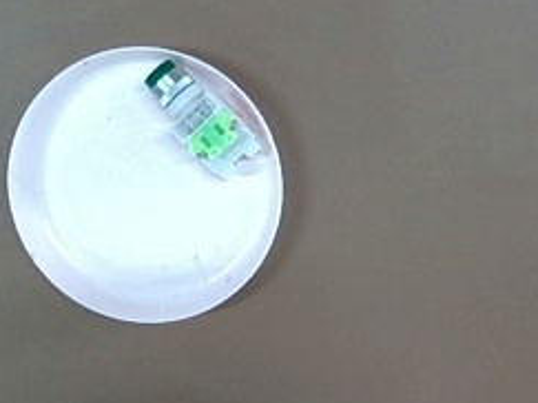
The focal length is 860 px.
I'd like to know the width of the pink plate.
18.6 cm.

